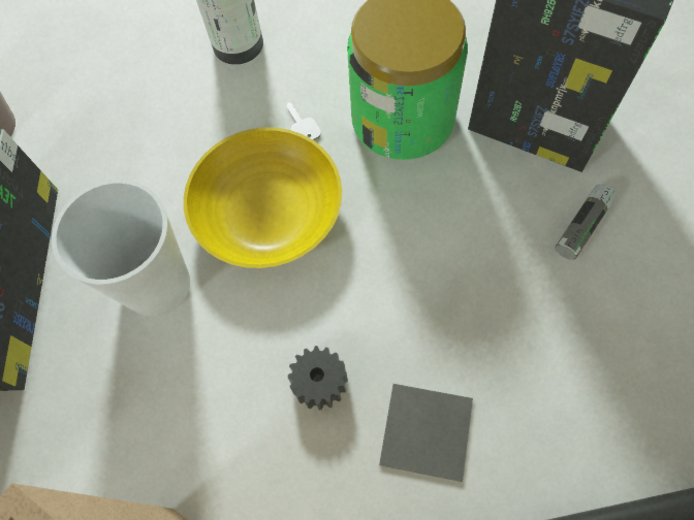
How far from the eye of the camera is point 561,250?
51.2 cm

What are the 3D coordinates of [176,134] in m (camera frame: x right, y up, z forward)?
(-0.150, 0.110, 0.580)

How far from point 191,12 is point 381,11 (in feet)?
0.786

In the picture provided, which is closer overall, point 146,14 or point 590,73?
point 590,73

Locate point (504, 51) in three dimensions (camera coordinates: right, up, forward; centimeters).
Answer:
(11.2, 14.8, 46.8)

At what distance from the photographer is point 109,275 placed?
0.498m

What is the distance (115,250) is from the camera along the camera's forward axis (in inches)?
19.67

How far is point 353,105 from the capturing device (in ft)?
1.743

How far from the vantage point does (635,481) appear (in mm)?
452

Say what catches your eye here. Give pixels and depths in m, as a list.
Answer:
- battery (586, 222): 0.510 m
- tile (427, 432): 0.468 m
- jar (406, 74): 0.459 m
- gear (314, 368): 0.472 m

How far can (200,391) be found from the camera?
0.490 metres

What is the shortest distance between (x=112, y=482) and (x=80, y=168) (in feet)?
0.872

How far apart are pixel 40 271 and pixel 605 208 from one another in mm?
450

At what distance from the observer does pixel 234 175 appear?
0.553 m

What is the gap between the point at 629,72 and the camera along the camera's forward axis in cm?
43.3

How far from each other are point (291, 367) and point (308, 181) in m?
0.162

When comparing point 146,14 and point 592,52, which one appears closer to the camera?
point 592,52
